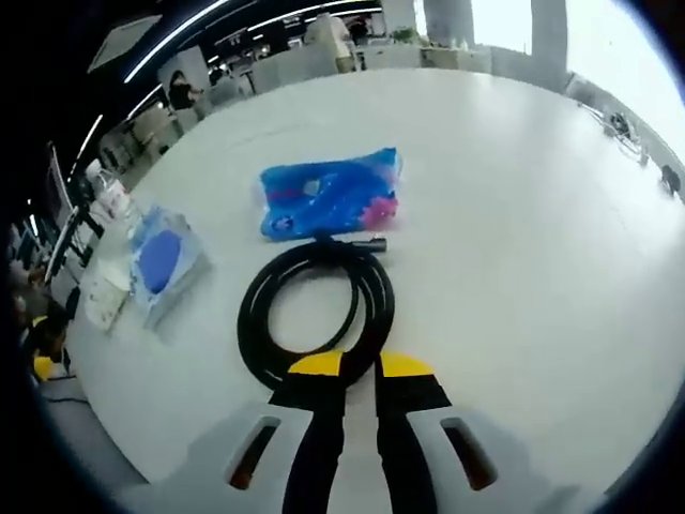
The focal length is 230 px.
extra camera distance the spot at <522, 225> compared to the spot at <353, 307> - 1 inch
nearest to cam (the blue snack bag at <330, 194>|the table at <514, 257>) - the table
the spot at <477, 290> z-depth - 6 inches
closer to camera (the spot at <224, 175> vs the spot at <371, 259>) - the spot at <371, 259>
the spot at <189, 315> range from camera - 6 inches
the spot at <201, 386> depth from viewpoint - 5 inches
